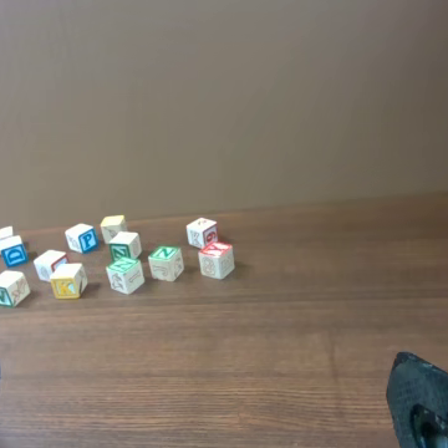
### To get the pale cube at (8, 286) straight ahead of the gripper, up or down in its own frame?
down

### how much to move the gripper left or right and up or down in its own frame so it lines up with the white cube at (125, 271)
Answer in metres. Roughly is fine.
left 0.08 m, down 0.17 m

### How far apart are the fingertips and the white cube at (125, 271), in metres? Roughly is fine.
0.37 m

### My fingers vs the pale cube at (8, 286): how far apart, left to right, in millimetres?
left 217 mm

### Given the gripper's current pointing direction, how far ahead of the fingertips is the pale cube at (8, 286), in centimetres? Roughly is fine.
32 cm

